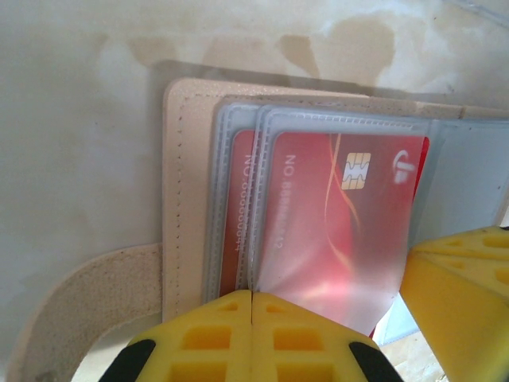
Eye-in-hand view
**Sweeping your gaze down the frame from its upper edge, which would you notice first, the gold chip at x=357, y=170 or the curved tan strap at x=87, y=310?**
The gold chip.

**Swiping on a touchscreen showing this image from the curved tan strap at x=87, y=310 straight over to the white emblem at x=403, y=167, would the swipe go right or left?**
Right.

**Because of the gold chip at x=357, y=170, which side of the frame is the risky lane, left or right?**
Right.

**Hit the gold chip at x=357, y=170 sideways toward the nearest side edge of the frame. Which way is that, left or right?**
Right.

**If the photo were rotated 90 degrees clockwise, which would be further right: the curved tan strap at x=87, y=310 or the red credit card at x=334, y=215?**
The red credit card.

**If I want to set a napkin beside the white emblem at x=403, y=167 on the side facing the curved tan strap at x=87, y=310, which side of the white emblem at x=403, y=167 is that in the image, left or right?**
Left.

